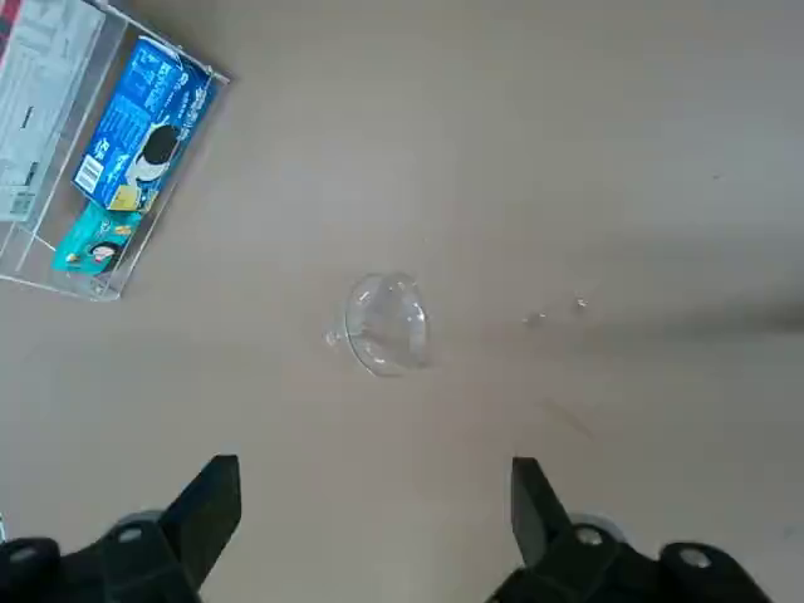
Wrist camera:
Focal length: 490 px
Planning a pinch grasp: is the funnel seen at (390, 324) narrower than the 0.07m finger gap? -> no
